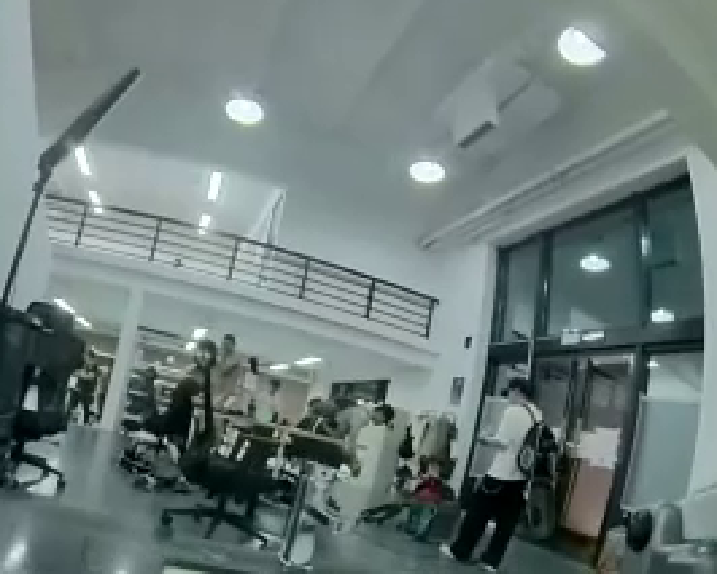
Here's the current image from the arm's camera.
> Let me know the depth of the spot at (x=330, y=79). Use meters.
I'd estimate 5.609 m.
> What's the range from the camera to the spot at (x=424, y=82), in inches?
Roughly 218.0 in from the viewpoint.
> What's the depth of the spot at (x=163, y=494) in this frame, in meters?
2.426 m or so.
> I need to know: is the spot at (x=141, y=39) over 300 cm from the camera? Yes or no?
yes
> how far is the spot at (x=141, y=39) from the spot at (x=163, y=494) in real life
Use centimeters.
562.3 cm
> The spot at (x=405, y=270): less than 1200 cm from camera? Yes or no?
yes
